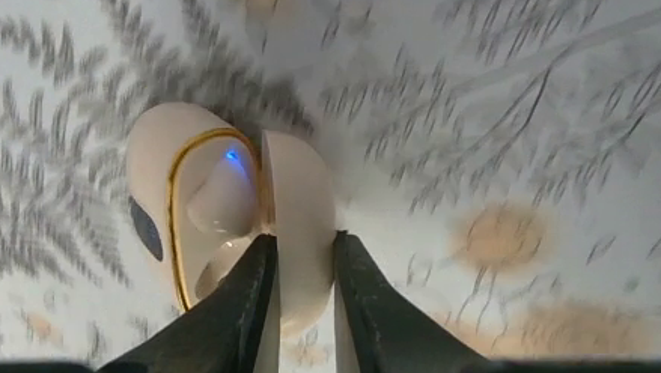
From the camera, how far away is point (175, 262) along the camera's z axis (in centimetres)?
15.2

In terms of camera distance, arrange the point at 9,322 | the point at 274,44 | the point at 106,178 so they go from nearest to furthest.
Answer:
the point at 274,44
the point at 106,178
the point at 9,322

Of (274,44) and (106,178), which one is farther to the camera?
(106,178)

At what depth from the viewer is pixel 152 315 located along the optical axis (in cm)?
22.1

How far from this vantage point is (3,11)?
0.155 m

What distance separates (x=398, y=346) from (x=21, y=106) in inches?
5.41

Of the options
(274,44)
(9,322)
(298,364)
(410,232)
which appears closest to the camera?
(274,44)

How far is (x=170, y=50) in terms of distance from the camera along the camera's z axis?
0.487 ft

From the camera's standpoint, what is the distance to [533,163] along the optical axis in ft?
0.459

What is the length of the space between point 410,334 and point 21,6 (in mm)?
124

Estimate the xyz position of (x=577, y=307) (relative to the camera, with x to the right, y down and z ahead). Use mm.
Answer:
(61, 30, 162)

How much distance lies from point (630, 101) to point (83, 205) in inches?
5.90

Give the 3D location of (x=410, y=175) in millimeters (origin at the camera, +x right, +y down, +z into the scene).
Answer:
(18, -3, 151)

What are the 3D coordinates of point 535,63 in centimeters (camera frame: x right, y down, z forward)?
(3.9, -2.4, 12.6)

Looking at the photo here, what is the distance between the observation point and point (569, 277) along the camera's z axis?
6.18 inches

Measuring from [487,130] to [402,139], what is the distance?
1.9 centimetres

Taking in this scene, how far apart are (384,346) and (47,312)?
195 mm

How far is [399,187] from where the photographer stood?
155 mm

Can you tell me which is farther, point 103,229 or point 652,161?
point 103,229

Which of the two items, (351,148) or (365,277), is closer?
(365,277)

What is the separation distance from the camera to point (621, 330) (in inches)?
6.42

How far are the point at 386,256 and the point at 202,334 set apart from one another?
89 mm

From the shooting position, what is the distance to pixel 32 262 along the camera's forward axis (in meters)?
0.222
